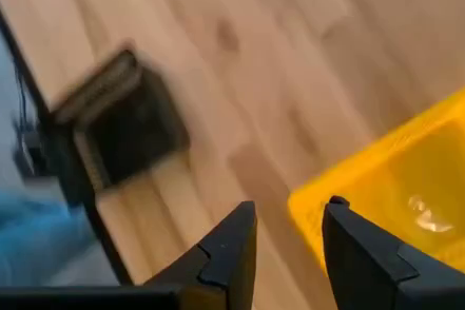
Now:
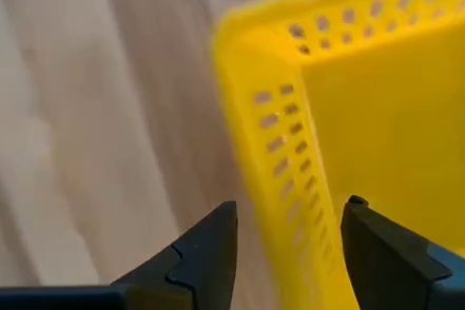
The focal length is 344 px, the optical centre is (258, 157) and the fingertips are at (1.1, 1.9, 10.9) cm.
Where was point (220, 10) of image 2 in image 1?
[292, 188]
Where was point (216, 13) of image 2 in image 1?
[289, 187]
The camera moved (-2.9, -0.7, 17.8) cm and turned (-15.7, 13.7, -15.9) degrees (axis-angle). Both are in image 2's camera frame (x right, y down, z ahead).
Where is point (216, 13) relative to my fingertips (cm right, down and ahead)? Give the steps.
In image 1: (289, 187)
Lens distortion: small
With the camera's turn undone = (289, 187) rotated by (15.7, -13.7, 15.9) degrees = (210, 88)
Shift in y = 88 - 13 = 75 px
Pixels from centre = 88 - 157 = -69 px
Depth = (focal length · move down - pixels from centre · move ahead) / shift = (344 · (-0.7) - (-69) · 17.8) / 75 = (-240.8 - (-1228.2)) / 75 = 987.4 / 75 = 13.2 cm
Right of the camera = (x - centre x) · depth / focal length = (216 - 258) · 13.2 / 344 = -1.6 cm
Down from the camera = (y - centre y) · depth / focal length = (13 - 157) · 13.2 / 344 = -5.5 cm
From the fingertips = (right, down, depth) - fingertips = (-1.6, -5.5, 13.2) - (1.1, 1.9, 10.9) = (-2.7, -7.4, 2.3) cm
Between the fingers? no
